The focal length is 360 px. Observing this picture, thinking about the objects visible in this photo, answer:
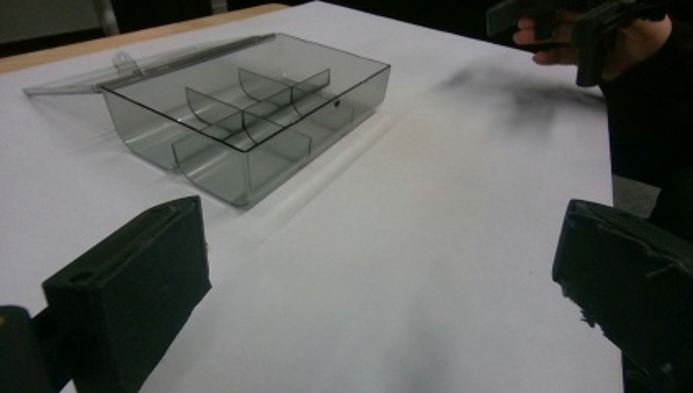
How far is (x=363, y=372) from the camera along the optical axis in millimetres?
149

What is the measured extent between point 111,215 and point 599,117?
46.3 centimetres

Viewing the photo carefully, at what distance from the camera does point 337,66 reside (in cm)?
33.3

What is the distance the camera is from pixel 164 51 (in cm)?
39.6

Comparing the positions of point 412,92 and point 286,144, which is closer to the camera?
point 286,144

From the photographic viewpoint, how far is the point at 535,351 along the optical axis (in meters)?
0.165

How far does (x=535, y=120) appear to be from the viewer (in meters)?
0.363

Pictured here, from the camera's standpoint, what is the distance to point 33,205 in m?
0.201

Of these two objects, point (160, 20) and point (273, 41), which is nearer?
point (273, 41)

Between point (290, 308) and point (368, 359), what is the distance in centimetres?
4.3

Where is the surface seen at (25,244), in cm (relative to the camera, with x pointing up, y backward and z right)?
(-2.4, -18.0, -16.4)

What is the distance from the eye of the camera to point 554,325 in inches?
6.97

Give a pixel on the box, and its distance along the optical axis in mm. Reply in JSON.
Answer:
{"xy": [245, 115], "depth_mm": 261}

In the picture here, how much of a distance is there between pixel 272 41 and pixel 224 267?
9.71 inches

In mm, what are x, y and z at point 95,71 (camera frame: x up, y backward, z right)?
(120, -336, -240)

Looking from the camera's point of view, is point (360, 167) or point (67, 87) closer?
point (360, 167)

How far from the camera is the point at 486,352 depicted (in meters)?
0.162

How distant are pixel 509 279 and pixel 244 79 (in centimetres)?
26.8
